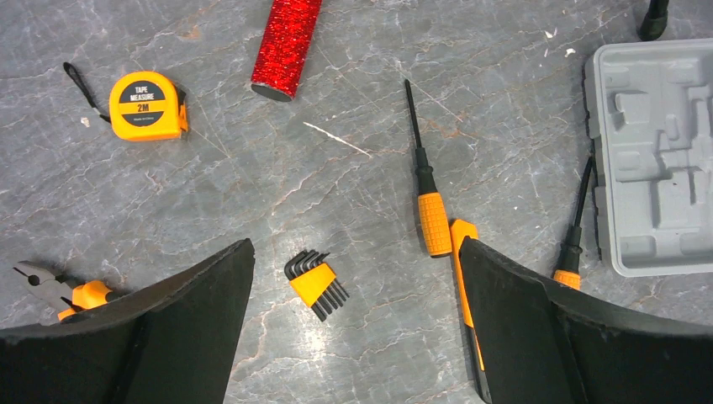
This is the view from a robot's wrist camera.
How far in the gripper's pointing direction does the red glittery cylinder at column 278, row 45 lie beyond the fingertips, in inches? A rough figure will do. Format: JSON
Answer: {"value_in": 8}
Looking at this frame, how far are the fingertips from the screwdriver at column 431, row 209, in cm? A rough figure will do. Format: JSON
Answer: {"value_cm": 17}
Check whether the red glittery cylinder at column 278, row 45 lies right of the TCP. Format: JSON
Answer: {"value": false}
